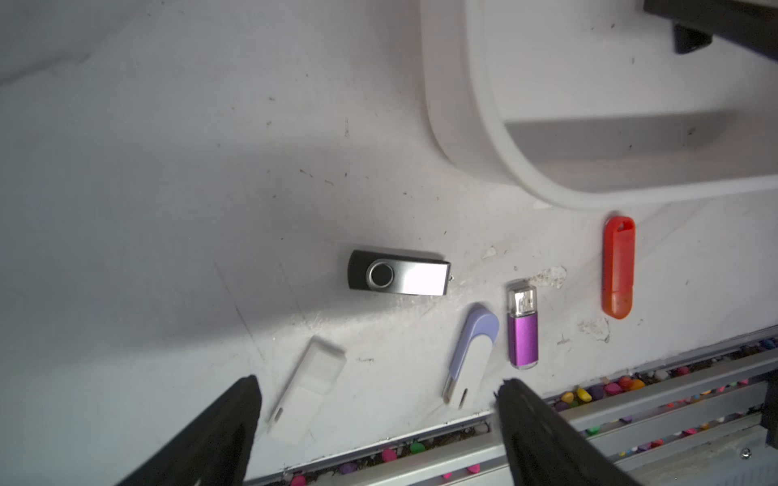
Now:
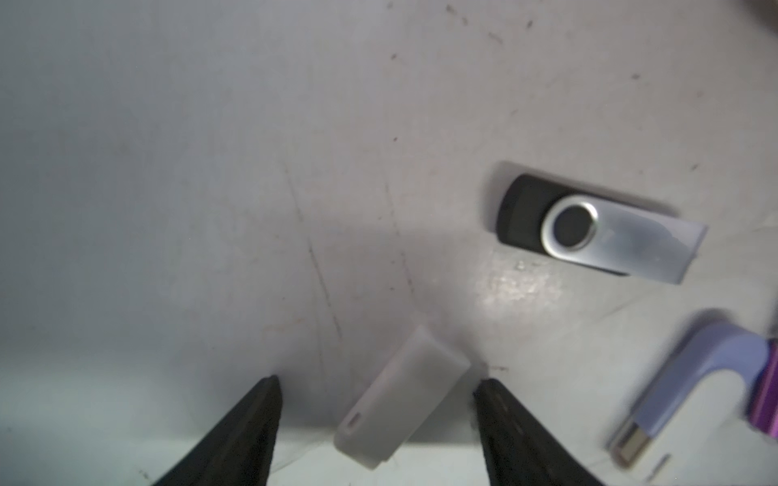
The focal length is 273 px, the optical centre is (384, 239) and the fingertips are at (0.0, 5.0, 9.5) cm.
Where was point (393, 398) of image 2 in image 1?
[303, 393]
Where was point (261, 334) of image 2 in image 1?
[207, 369]
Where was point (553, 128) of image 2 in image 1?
[368, 223]
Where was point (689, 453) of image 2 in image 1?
[476, 385]
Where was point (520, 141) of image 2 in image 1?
[353, 231]
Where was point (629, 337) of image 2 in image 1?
[437, 327]
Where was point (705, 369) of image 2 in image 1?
[471, 336]
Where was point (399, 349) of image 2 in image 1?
[302, 360]
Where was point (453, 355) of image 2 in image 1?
[337, 357]
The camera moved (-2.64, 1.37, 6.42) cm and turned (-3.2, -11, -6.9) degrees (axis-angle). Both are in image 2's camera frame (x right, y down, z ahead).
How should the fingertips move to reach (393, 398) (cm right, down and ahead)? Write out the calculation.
Same point in image 1: (303, 393)
Lens distortion: small
Corrected for the turn = (303, 393) rotated by (3.2, 11, 6.9) degrees = (343, 361)
Shift in x = 343 - 393 = -50 px
Pixels from centre = 343 - 384 = -41 px
Depth = (focal length * move right - pixels from centre * move ahead) / shift = (273 * (-2.64) - (-41) * 6.42) / (-50) = (-720.72 - (-263.22)) / (-50) = -457.5 / (-50) = 9.2 cm
Right of the camera ≈ 0.3 cm
Down from the camera ≈ 5.0 cm
From the fingertips = (right, down, depth) - fingertips = (0.3, 5.0, 9.2) - (0.0, 5.0, 9.5) = (0.3, 0.0, -0.3) cm
Between the fingers? yes
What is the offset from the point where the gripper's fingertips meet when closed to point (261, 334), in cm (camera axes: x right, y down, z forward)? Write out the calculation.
Same point in image 1: (207, 369)
Lens distortion: small, but non-square pixels can throw off triangulation
Depth by eye ≈ 9.2 cm
Right of the camera ≈ -4.2 cm
Down from the camera ≈ 3.0 cm
From the fingertips = (right, down, depth) - fingertips = (-4.2, 3.0, 9.2) - (0.0, 5.0, 9.5) = (-4.2, -2.0, -0.3) cm
Between the fingers? no
